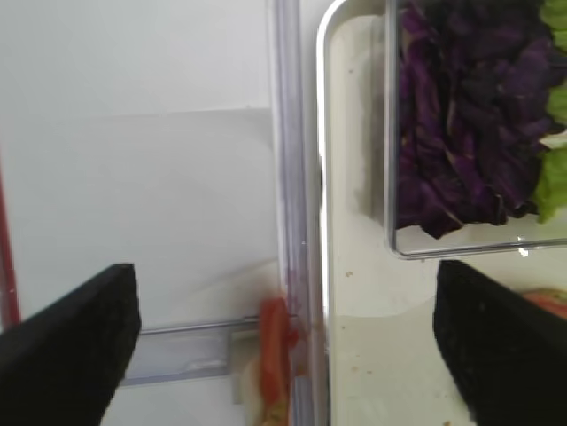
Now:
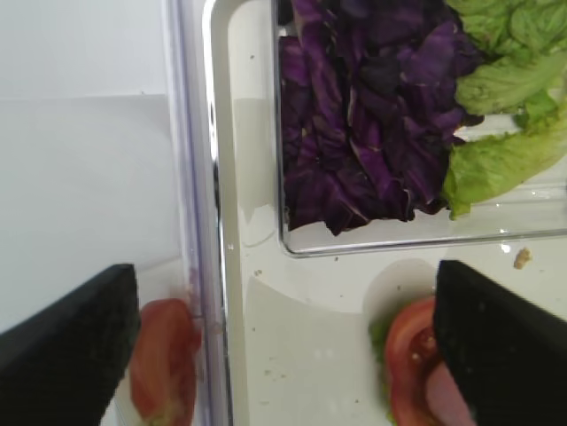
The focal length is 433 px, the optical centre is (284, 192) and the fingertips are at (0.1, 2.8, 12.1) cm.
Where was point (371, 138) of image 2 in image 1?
[467, 147]
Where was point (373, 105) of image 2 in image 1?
[471, 115]
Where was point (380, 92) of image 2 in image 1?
[478, 103]
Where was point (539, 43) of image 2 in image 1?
out of view
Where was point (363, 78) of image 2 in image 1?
[466, 90]
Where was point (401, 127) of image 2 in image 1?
[496, 136]
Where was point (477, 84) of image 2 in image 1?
[566, 95]
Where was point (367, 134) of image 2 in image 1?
[463, 142]
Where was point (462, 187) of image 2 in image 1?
[554, 192]
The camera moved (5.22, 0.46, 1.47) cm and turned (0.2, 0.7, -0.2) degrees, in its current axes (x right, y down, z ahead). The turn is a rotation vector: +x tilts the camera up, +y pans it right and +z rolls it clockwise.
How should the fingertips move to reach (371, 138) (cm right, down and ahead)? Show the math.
In image 1: (467, 147)
Lens distortion: small
Without the rotation = (467, 147) rotated by (-0.2, -0.7, 0.2) degrees = (461, 149)
Disparity in x = 461 - 371 = 90 px
Pixels from centre = 461 - 284 = 177 px
Depth = (focal length * move right - pixels from centre * move ahead) / disparity = (433 * 5.22 - 177 * 1.47) / 90 = (2260.26 - 260.19) / 90 = 2000.07 / 90 = 22.2 cm
Right of the camera = (x - centre x) * depth / focal length = (371 - 284) * 22.2 / 433 = 4.5 cm
Down from the camera = (y - centre y) * depth / focal length = (138 - 192) * 22.2 / 433 = -2.8 cm
From the fingertips = (right, down, depth) - fingertips = (4.5, -2.8, 22.2) - (0.1, 2.8, 12.1) = (4.4, -5.6, 10.1) cm
Between the fingers? no
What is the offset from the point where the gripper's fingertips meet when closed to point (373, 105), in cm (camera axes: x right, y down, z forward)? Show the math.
In image 1: (471, 115)
Lens distortion: small
Without the rotation = (471, 115) rotated by (-0.2, -0.7, 0.2) degrees = (465, 118)
Disparity in x = 465 - 373 = 92 px
Pixels from centre = 465 - 284 = 181 px
Depth = (focal length * move right - pixels from centre * move ahead) / disparity = (433 * 5.22 - 181 * 1.47) / 92 = (2260.26 - 266.07) / 92 = 1994.19 / 92 = 21.7 cm
Right of the camera = (x - centre x) * depth / focal length = (373 - 284) * 21.7 / 433 = 4.5 cm
Down from the camera = (y - centre y) * depth / focal length = (105 - 192) * 21.7 / 433 = -4.4 cm
From the fingertips = (right, down, depth) - fingertips = (4.5, -4.4, 21.7) - (0.1, 2.8, 12.1) = (4.4, -7.2, 9.6) cm
Between the fingers? no
